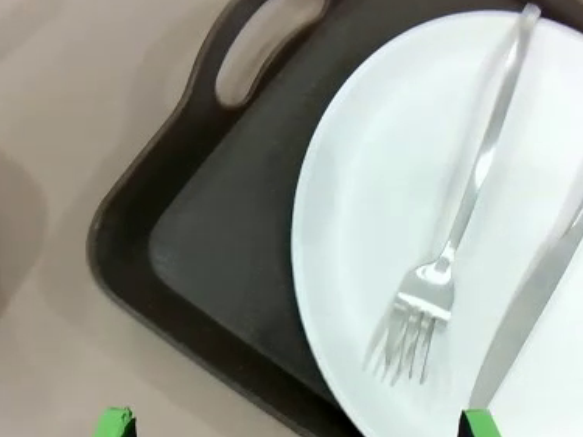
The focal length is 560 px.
1. Which is closest to the camera between the fork at pixel column 465, row 202 and the spot at pixel column 126, row 196?
The spot at pixel column 126, row 196.
2. I'd like the distance from the camera to the spot at pixel column 118, row 277. I need it in cm. Roughly is fine.
About 24 centimetres.
3. In this picture, how far from the camera is the spot at pixel column 185, row 81, in cm? Roughly is fine.
About 28 centimetres.
4. Has the spot at pixel column 53, row 347 got more than 40 centimetres of space between it and the camera? Reply YES or NO.
NO.
5. Find the distance between the spot at pixel column 425, row 360 and the camera. I need it in cm. Roughly is fine.
About 27 centimetres.
6. Please tell me the depth of the spot at pixel column 324, row 179 as seen from the camera. I need it in cm. Roughly is fine.
About 26 centimetres.
